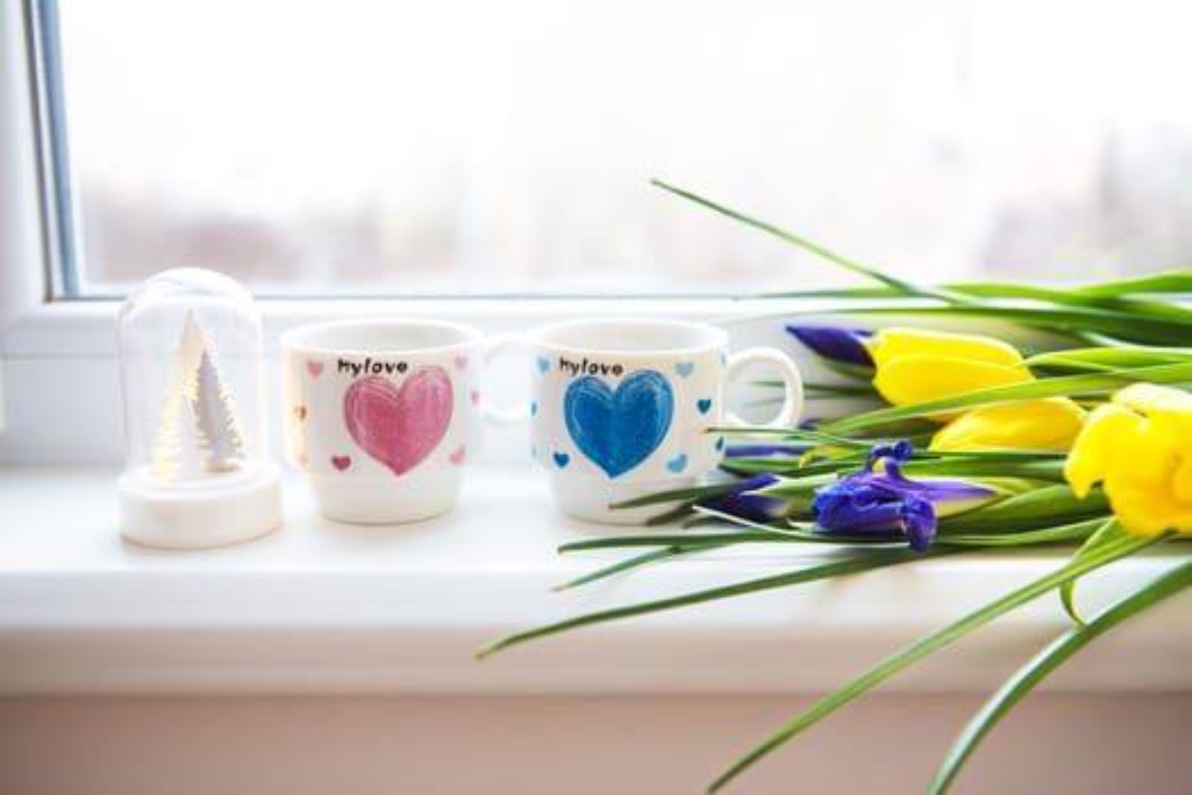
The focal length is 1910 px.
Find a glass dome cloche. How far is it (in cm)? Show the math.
Position in the image: (194, 414)
Endpoints: (185, 269), (203, 546)
Span in pixels = √((203 − 185)² + (546 − 269)²) = 278 px
Actual span ≈ 11.5 cm
Depth = focal length × actual span ÷ span in pixels = 1910 × 11.5 ÷ 278 = 79.0 cm
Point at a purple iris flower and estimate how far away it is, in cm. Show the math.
Position in the image: (888, 500)
Endpoints: (811, 507), (995, 491)
Span in pixels = √((995 − 811)² + (507 − 491)²) = 185 px
Actual span ≈ 6.9 cm
Depth = focal length × actual span ÷ span in pixels = 1910 × 6.9 ÷ 185 = 71.2 cm
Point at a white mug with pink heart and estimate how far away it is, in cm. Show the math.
Position in the image: (382, 414)
Endpoints: (378, 319), (387, 521)
Span in pixels = √((387 − 378)² + (521 − 319)²) = 202 px
Actual span ≈ 8.2 cm
Depth = focal length × actual span ÷ span in pixels = 1910 × 8.2 ÷ 202 = 77.5 cm
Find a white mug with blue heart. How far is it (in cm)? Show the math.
Position in the image: (636, 407)
Endpoints: (532, 441), (791, 362)
Span in pixels = √((791 − 532)² + (441 − 362)²) = 271 px
Actual span ≈ 10.8 cm
Depth = focal length × actual span ÷ span in pixels = 1910 × 10.8 ÷ 271 = 76.1 cm
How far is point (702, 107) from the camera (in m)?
0.899
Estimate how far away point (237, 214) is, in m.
0.909
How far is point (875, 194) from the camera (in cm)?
91.5
